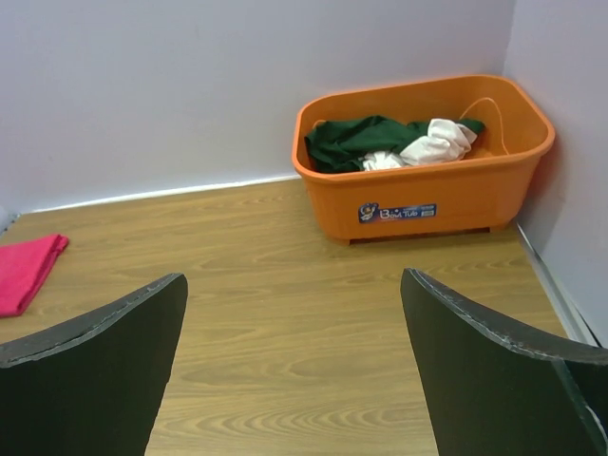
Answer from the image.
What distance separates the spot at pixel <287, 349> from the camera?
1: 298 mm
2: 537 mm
2
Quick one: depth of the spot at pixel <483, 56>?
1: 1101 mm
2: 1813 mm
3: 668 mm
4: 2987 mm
3
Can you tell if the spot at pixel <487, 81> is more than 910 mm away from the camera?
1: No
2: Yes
1
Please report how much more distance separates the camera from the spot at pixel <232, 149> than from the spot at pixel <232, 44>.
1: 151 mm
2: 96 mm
1
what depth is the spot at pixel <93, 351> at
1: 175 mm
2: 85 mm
2
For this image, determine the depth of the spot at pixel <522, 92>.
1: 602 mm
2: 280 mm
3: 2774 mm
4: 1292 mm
1
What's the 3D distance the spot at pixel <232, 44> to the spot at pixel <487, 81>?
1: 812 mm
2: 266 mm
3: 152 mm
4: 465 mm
4
